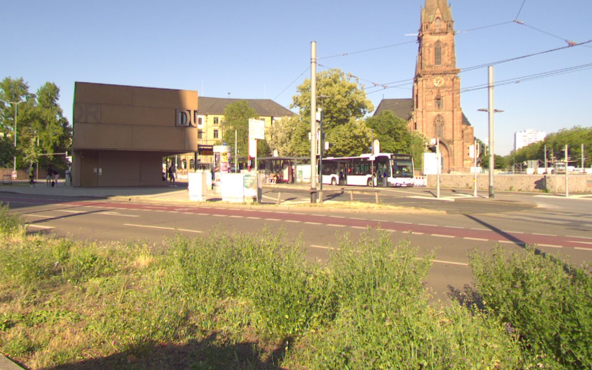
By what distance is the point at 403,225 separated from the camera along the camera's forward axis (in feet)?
42.5

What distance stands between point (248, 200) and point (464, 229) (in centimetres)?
961

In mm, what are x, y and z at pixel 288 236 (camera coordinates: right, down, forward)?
(-203, 1174, 10836)

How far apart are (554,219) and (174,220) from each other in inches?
505

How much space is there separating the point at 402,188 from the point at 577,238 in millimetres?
27090

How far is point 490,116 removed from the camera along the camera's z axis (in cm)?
2591

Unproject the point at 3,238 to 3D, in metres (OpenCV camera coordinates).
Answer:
(-6.03, 1.08, 8.94)

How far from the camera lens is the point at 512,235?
11.5 m

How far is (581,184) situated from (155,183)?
33940 mm

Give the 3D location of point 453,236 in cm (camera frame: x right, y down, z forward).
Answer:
(365, 117, 1112)

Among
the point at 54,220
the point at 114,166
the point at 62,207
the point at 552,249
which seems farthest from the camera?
the point at 114,166

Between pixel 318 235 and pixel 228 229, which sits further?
pixel 228 229

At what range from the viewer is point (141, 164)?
3700 cm

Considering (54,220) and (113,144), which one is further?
(113,144)

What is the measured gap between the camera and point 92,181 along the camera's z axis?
115 feet

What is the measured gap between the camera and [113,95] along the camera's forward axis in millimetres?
32101

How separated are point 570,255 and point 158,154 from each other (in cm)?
3208

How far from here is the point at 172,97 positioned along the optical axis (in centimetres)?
3411

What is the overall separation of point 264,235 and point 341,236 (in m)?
1.83

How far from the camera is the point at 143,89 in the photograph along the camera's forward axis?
33.1 metres

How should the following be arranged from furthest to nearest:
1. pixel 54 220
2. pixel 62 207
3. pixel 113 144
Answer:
pixel 113 144
pixel 62 207
pixel 54 220

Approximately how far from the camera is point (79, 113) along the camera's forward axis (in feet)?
102

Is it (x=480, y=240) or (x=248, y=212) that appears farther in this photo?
(x=248, y=212)
